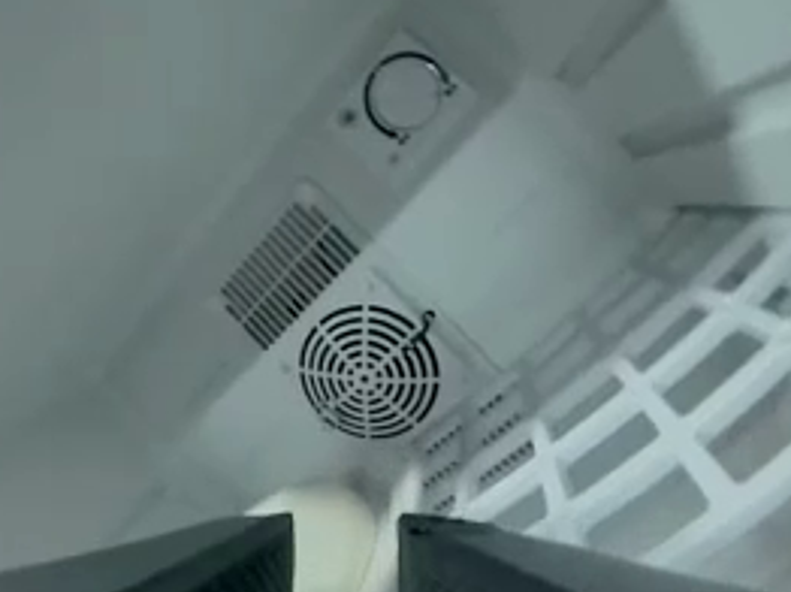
I need the width of the round fan grille located at 372,376.
1) 1.6 inches 2) 3.1 inches 3) 5.7 inches
2
what depth is the round fan grille located at 372,376 at
1) 5.3 inches 2) 9.6 inches
2
